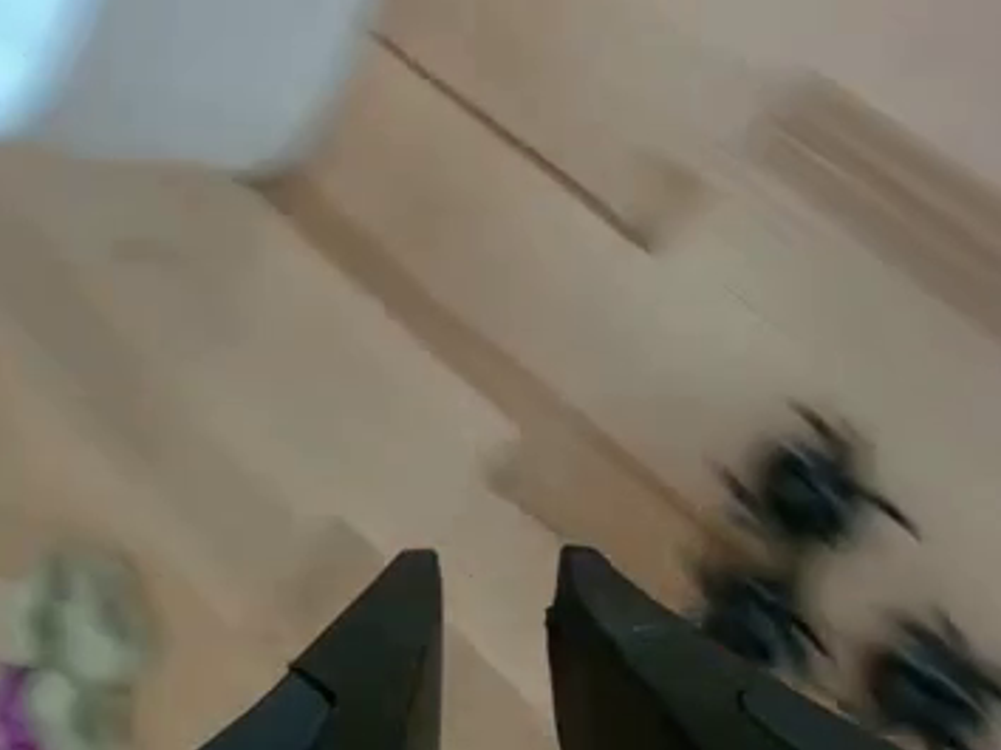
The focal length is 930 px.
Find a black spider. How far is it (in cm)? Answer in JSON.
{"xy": [810, 496], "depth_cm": 16.9}
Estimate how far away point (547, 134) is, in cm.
18.5
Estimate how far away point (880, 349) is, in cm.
16.3
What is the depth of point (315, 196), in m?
0.208
